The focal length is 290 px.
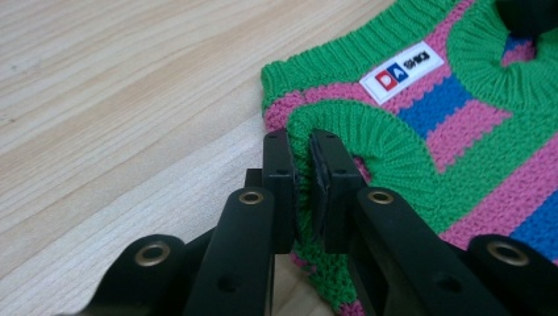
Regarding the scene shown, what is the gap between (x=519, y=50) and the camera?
126mm

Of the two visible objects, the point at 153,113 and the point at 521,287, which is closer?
the point at 521,287

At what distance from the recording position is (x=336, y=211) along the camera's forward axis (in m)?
0.078

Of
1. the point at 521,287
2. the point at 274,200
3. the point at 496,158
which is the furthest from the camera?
the point at 496,158

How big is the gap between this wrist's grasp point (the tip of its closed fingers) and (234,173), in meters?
0.028

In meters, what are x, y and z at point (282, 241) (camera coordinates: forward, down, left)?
(0.080, 0.024, -0.001)

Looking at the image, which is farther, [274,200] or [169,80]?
[169,80]

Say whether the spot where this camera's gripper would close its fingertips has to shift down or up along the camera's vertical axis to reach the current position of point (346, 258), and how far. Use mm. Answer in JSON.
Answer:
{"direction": "down", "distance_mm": 24}

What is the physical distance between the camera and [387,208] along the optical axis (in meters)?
0.067

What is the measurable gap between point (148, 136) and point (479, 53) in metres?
0.146

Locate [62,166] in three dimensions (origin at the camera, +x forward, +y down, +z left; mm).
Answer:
(114, 4, 87)

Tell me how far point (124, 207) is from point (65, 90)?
0.217ft

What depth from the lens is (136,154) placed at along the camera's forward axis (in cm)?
11.7

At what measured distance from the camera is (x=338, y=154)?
0.085 meters

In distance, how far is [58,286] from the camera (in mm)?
97

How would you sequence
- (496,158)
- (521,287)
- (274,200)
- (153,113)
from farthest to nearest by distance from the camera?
(153,113) → (496,158) → (274,200) → (521,287)

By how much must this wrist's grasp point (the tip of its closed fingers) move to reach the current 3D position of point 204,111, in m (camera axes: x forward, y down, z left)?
(0.013, -0.027, 0.043)

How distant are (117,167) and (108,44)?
0.224 feet

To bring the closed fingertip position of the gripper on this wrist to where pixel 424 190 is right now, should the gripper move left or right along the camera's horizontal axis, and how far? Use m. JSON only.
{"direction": "right", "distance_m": 0.040}

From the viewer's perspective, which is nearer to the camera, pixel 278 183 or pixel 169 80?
pixel 278 183

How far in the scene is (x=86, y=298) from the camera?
9.6cm

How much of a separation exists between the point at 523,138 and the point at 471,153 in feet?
0.069

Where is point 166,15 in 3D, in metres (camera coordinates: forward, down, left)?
(0.148, -0.074, 0.058)

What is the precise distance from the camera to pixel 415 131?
107 millimetres

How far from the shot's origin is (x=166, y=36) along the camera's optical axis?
0.467 feet

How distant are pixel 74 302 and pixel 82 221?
27mm

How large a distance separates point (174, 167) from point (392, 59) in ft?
0.337
